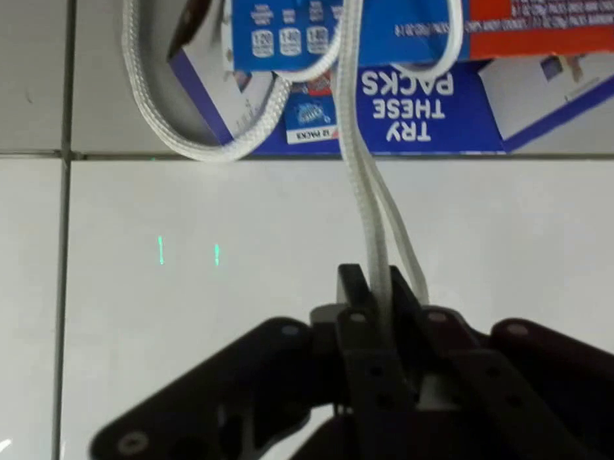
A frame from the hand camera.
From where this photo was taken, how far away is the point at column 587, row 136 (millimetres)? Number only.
439
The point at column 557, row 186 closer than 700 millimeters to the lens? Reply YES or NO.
YES
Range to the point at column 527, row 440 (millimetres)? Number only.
79
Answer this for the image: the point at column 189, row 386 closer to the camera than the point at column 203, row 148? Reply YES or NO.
YES
